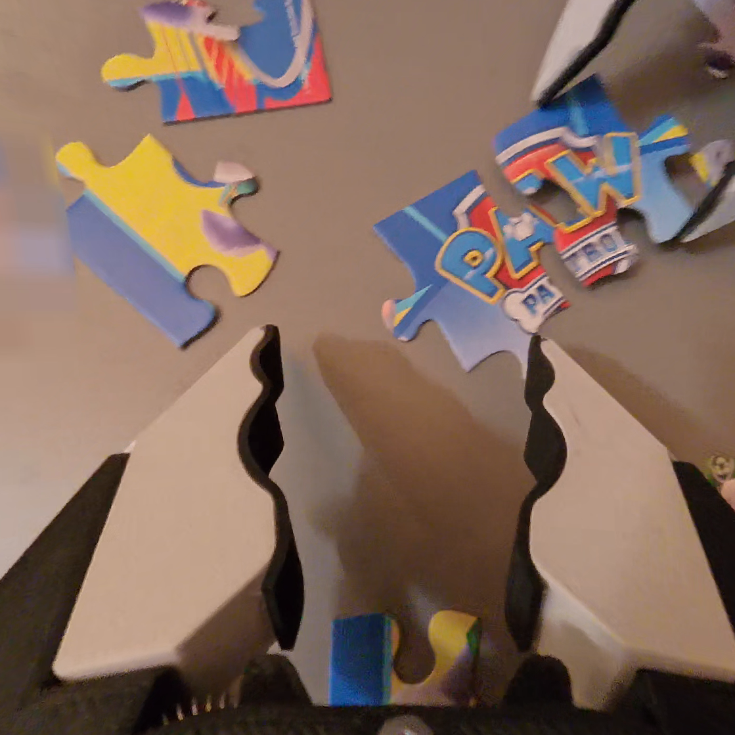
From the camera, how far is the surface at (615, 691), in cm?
About 6.1 cm

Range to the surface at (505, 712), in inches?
About 2.0 in

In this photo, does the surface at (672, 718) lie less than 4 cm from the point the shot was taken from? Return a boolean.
False

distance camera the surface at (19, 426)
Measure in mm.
About 163 mm

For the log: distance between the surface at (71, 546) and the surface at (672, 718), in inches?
About 3.1 in

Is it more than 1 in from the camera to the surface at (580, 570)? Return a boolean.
True

